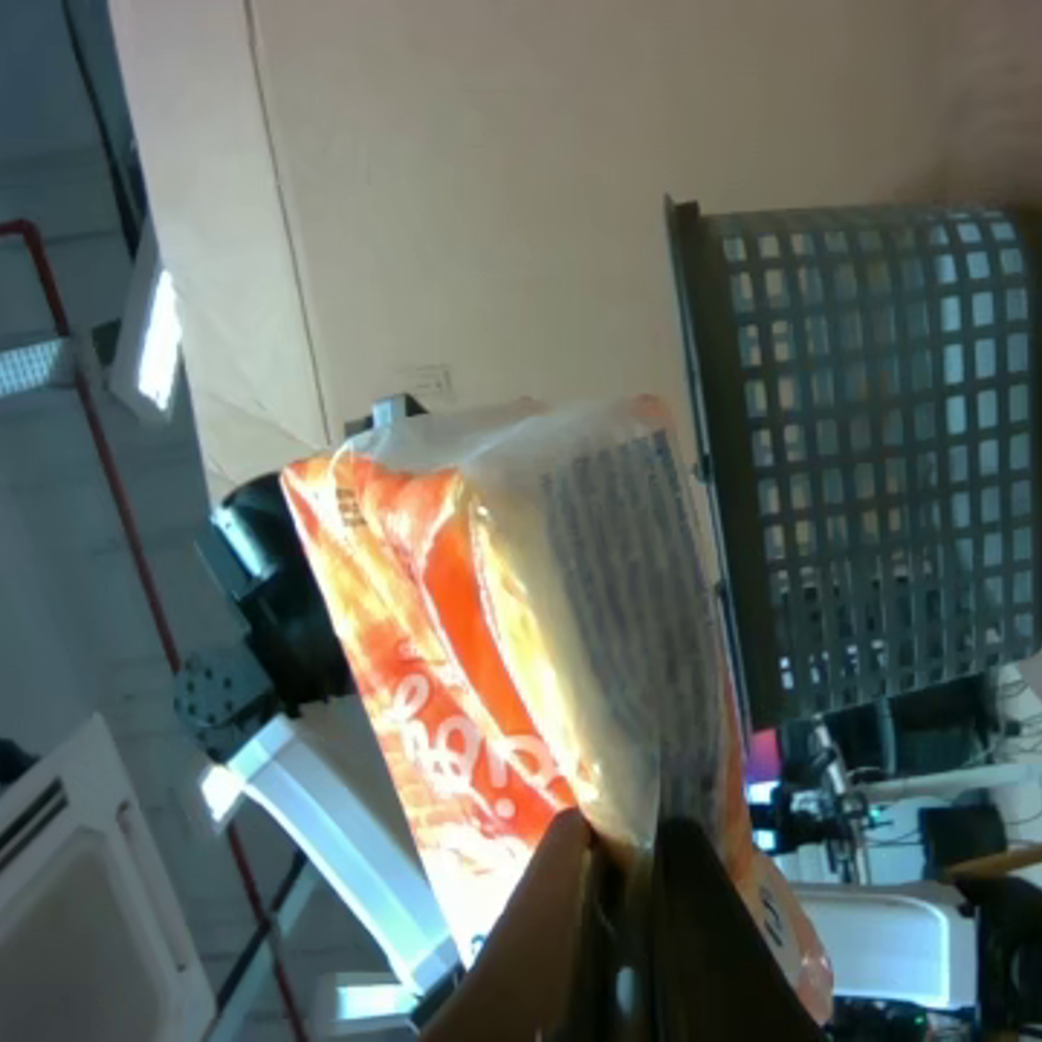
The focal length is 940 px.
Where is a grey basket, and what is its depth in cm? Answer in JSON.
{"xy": [858, 308], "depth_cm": 62.4}
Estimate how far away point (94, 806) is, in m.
2.283
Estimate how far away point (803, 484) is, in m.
0.664
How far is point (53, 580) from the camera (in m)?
3.037
